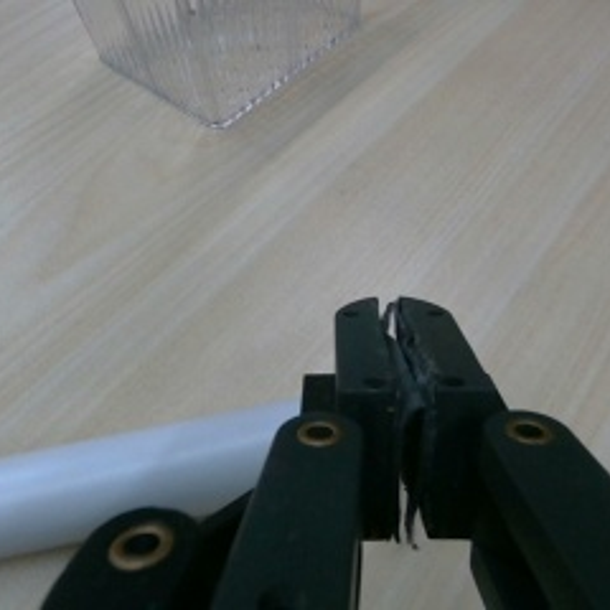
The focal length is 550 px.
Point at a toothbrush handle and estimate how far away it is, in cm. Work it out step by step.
Pixel: (47, 491)
Endpoints: (44, 451), (64, 545)
Size in pixels = √((64 - 44)² + (545 - 451)²) = 96 px
True size ≈ 2.5 cm
Depth = focal length × true size / size in pixels = 550 × 2.5 / 96 = 14.3 cm
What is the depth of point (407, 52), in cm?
25.8
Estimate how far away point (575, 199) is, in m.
0.21
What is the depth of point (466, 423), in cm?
7.6
